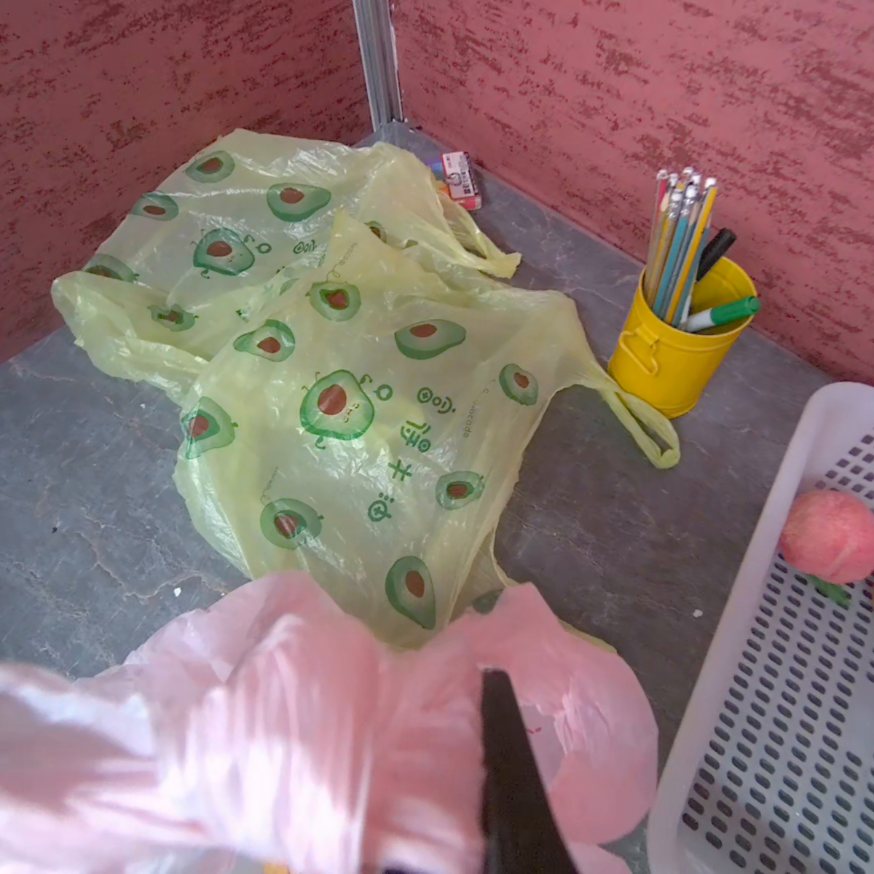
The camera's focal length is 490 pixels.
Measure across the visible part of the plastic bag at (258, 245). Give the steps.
Real span: about 37.6 cm
Edges: (65, 319), (434, 179)
Span in pixels = sqrt((434 - 65)^2 + (319 - 179)^2) = 395 px
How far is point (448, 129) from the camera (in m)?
0.70
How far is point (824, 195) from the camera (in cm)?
42.1
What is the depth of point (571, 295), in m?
0.56
